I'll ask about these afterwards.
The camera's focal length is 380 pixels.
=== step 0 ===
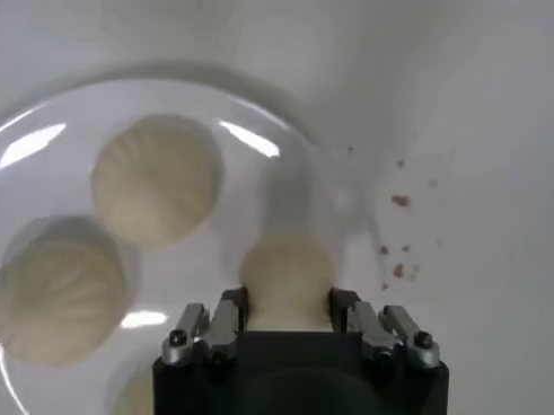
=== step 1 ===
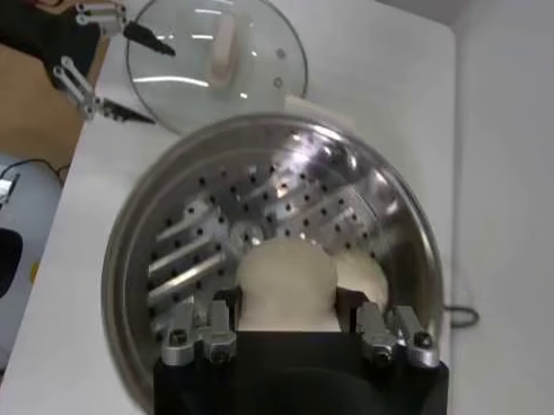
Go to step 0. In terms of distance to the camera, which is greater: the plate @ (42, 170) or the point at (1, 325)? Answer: plate @ (42, 170)
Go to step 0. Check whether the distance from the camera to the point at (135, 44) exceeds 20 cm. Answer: yes
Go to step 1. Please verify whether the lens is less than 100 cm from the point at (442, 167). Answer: yes
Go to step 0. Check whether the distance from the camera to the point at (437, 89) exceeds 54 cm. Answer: no
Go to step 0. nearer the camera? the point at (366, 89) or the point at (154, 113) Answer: point at (154, 113)
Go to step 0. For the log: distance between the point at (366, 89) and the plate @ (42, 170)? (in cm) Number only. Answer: 24.6
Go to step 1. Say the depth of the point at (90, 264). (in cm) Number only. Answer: 48.3
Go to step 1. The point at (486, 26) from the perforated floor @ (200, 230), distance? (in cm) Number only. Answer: 66.6
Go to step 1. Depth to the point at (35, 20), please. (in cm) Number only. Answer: 39.1
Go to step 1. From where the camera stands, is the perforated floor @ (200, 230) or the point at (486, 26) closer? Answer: perforated floor @ (200, 230)
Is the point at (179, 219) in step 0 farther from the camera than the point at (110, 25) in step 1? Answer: no
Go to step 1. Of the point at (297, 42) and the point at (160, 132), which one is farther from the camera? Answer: point at (297, 42)
